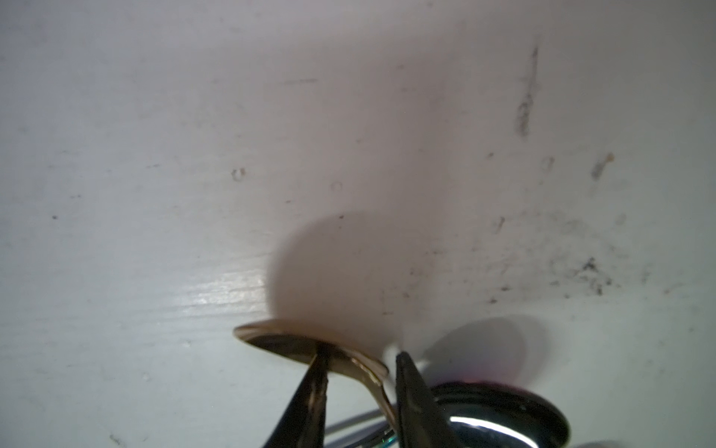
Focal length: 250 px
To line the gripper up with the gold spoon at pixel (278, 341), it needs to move 0.028 metres to the left.
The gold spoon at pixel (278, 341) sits 0.088 metres from the camera.
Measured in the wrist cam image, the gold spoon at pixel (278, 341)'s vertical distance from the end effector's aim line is 0.014 metres up.
